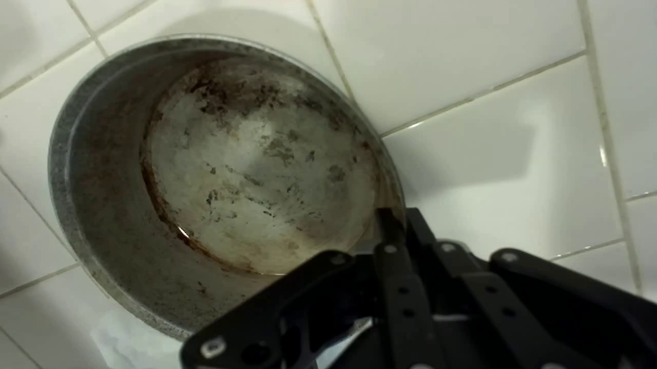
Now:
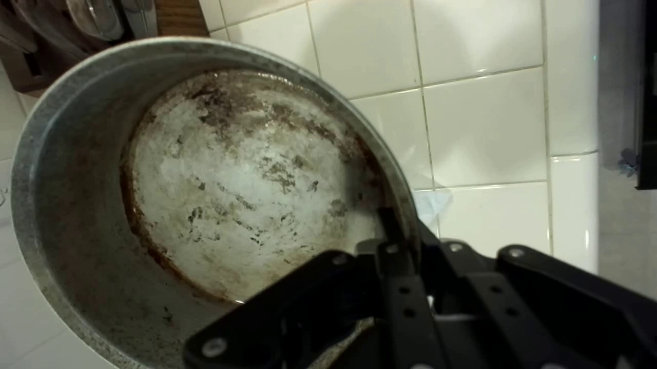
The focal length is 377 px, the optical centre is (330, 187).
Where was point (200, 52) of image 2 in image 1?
moved
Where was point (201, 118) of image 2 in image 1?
moved
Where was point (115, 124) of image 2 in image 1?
moved
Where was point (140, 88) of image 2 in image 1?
moved
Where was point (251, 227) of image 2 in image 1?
moved
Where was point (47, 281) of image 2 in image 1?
moved
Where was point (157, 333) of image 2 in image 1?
moved
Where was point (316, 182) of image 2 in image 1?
moved
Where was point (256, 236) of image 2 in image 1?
moved
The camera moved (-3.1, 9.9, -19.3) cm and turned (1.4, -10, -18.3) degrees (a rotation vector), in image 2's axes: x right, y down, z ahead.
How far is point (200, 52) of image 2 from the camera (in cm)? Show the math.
In image 1: it moved, so can't triangulate
Depth ~ 13.2 cm
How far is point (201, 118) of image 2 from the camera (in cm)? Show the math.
In image 1: it moved, so can't triangulate
Depth ~ 18.3 cm
